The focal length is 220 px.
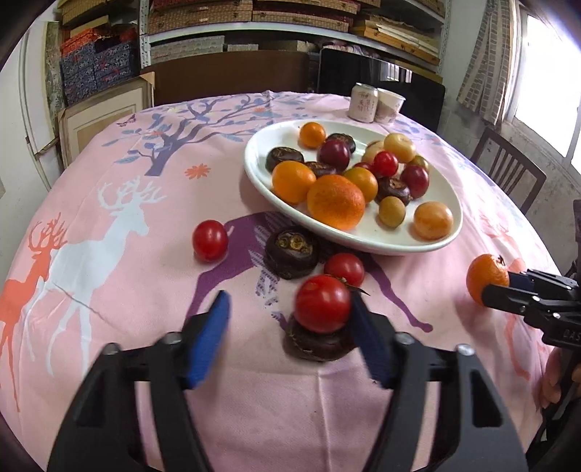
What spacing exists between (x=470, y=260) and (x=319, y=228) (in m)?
0.186

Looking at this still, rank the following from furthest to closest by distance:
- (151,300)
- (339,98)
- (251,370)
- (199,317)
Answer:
(339,98) → (151,300) → (251,370) → (199,317)

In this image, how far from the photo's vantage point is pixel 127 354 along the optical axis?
0.063m

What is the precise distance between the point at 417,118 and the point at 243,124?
1383mm

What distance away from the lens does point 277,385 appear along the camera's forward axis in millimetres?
110

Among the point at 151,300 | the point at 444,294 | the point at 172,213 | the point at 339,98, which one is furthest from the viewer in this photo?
the point at 339,98

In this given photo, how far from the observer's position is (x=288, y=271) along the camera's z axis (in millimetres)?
156

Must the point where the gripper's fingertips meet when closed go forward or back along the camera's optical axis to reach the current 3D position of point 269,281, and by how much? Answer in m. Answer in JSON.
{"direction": "forward", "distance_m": 0.028}

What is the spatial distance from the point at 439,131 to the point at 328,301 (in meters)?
1.859

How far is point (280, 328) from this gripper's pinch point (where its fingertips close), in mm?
24

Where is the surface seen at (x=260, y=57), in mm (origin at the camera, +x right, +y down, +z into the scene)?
(-138, -936, 864)

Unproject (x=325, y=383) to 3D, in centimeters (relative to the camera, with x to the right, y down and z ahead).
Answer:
(2.3, 8.6, 11.2)

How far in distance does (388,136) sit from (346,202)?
152 mm

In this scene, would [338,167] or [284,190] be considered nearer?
[284,190]

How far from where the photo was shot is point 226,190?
0.224 meters

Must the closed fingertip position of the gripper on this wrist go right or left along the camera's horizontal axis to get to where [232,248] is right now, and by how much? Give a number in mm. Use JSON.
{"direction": "left", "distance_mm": 44}

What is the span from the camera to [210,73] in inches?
33.76

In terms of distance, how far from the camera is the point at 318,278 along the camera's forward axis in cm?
11.1

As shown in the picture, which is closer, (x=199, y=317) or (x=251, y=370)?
(x=199, y=317)

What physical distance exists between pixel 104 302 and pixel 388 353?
0.185 metres

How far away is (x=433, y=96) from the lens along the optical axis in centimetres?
105.2

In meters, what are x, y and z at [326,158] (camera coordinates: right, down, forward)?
(0.043, -0.089, 0.232)

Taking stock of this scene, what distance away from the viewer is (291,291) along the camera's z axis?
0.155 meters

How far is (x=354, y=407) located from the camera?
0.101 metres

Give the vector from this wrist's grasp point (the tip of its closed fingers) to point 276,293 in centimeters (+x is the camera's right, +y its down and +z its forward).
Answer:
(-0.7, 0.3, 2.3)

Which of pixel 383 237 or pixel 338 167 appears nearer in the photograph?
pixel 383 237

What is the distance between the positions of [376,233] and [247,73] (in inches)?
45.27
